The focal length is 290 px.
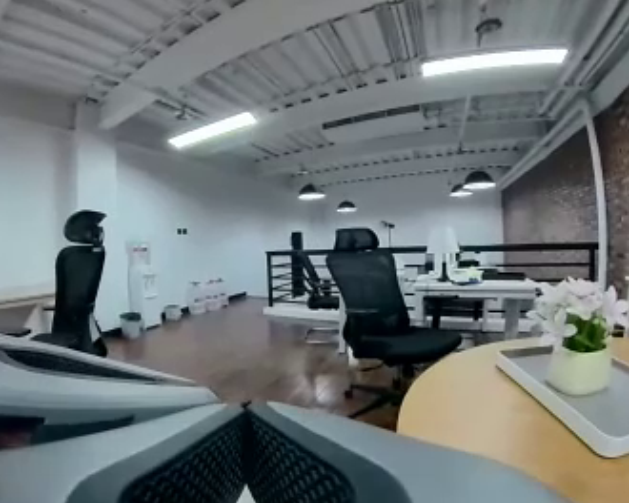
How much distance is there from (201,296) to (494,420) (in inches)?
188.41

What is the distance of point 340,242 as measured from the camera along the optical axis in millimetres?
2173

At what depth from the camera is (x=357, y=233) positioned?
86.40 inches

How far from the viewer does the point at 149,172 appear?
381.8 cm

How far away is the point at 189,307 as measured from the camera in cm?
449.7

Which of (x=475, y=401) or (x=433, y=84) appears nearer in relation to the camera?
(x=475, y=401)

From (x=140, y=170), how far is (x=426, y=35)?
13.073 ft

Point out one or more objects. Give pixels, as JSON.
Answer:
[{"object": "tray", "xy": [618, 410]}, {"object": "flower", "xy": [576, 315]}]

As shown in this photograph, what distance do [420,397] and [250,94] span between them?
3857mm

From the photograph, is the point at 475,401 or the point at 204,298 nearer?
the point at 475,401

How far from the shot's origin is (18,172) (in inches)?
81.28

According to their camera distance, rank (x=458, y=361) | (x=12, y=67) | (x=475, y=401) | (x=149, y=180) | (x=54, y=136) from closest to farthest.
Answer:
(x=475, y=401) < (x=458, y=361) < (x=12, y=67) < (x=54, y=136) < (x=149, y=180)

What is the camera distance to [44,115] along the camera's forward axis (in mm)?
2288

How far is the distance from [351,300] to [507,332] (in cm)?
144.8

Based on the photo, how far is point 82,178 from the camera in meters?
2.698

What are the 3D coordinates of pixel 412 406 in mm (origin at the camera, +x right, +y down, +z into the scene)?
(195, 289, 509)

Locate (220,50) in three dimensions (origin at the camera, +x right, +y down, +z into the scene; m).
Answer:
(-0.735, -1.753, 2.119)

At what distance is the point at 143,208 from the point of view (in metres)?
3.726
